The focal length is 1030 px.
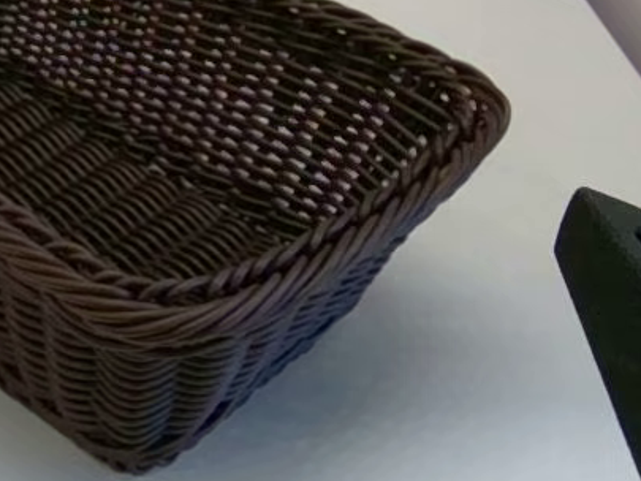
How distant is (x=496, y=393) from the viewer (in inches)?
17.89

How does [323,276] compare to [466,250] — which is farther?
[466,250]

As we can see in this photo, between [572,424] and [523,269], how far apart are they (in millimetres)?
102

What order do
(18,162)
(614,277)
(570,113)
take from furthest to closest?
(570,113)
(18,162)
(614,277)

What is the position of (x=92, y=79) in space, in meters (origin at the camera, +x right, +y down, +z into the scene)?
(-0.119, -0.085, 0.538)

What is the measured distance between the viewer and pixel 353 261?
0.359 m

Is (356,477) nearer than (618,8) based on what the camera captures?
Yes

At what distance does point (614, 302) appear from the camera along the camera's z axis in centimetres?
13.0

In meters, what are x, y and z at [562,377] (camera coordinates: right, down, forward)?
(0.098, 0.058, 0.476)

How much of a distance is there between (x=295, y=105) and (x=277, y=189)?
0.131 feet

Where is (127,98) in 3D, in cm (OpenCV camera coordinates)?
(-9.9, -7.3, 53.1)

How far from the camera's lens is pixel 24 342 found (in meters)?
0.338

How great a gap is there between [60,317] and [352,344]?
0.178m

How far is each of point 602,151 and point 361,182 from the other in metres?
0.220

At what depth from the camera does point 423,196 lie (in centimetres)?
38.0

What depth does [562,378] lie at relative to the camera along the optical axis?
47.6cm

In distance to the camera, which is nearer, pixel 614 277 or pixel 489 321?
pixel 614 277

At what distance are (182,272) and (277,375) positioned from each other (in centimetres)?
6.6

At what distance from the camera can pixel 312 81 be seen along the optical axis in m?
0.483

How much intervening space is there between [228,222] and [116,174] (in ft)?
0.198

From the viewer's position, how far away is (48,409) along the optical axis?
0.352 metres

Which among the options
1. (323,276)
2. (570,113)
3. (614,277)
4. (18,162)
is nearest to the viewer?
(614,277)

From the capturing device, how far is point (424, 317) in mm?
483
